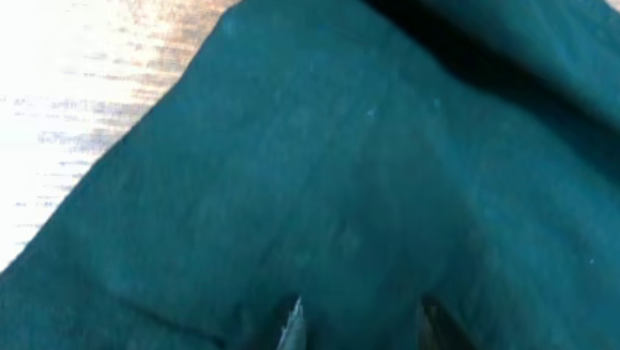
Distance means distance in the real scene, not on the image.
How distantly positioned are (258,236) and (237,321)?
0.02 m

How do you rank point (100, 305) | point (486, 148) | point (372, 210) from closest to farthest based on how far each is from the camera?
point (100, 305), point (372, 210), point (486, 148)

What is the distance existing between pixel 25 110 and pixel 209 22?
54 millimetres

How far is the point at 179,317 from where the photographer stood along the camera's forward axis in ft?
0.39

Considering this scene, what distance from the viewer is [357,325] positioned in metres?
0.13

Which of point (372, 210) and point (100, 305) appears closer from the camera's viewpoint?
point (100, 305)

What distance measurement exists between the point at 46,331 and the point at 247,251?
0.05m

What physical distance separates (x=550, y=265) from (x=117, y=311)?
0.13 meters

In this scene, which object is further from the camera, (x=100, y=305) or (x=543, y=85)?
(x=543, y=85)

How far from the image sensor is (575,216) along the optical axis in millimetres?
162

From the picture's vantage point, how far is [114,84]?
13.2cm

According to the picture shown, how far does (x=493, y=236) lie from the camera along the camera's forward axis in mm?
148

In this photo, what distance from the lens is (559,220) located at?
0.16 meters

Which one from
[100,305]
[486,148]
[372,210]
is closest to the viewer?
[100,305]

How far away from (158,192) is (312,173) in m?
0.04

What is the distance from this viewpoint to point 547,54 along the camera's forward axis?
16.3 centimetres

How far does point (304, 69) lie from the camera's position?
14.7 centimetres

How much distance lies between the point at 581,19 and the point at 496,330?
0.473 feet

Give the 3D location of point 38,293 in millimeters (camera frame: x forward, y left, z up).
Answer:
(113, 59, -26)

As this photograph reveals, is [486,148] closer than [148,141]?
No

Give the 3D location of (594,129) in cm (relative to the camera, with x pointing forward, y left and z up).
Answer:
(17.3, -11.1, 1.8)

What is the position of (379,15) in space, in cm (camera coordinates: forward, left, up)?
(16.2, -2.4, 5.6)

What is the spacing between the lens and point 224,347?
0.12 m
